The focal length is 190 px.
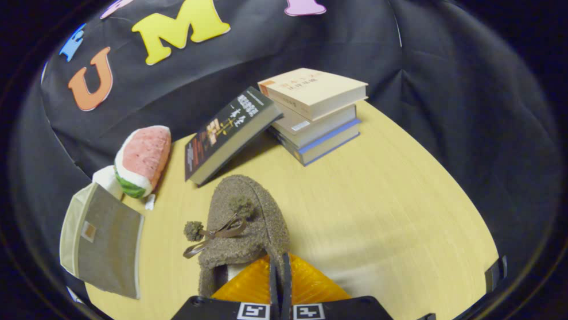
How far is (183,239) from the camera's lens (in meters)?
0.30

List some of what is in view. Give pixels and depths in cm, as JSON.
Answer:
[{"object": "table", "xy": [386, 204], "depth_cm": 26.0}]

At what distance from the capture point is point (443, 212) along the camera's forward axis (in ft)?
0.68

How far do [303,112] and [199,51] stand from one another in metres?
0.54

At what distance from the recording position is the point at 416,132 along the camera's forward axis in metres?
0.68

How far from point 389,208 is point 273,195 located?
0.686 feet

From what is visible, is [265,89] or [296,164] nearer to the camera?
[296,164]

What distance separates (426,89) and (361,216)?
2.270 feet

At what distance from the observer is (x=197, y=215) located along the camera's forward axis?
34.4 centimetres

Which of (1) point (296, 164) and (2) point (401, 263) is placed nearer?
(2) point (401, 263)

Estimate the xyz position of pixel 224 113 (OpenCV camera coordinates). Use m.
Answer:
(-0.159, -0.143, 0.461)

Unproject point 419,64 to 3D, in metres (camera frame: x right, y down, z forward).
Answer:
(0.551, -0.473, 0.501)

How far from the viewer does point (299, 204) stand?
0.31 m

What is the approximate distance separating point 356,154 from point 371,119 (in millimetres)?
189

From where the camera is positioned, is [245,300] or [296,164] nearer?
[245,300]

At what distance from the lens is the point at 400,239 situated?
0.20 m

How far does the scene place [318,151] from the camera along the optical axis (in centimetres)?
38.0

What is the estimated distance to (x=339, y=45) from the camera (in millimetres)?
588
